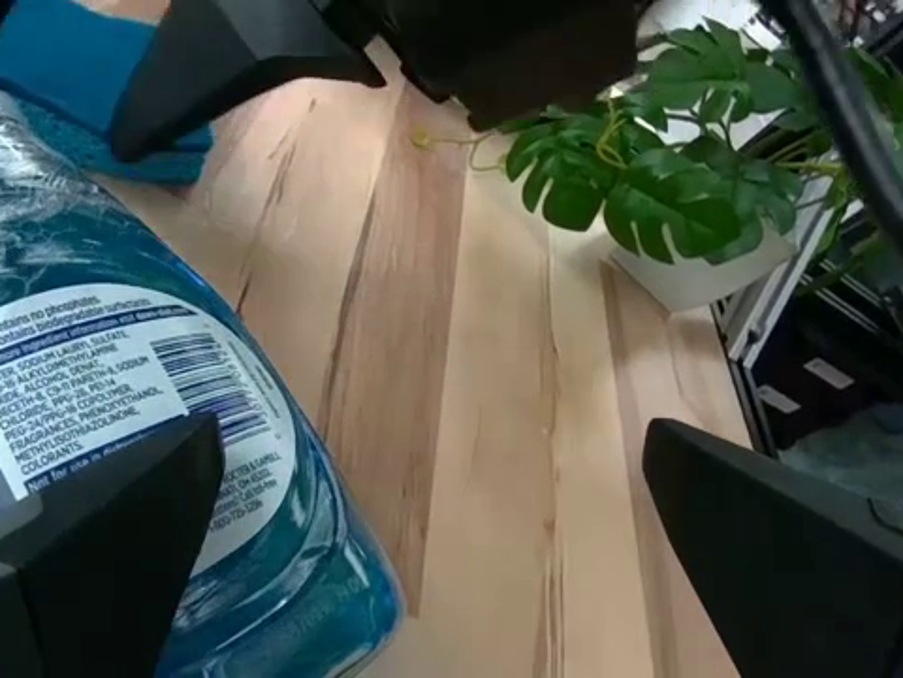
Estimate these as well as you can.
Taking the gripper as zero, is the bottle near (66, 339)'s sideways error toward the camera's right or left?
left

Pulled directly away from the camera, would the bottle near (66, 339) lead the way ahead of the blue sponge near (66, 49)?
no

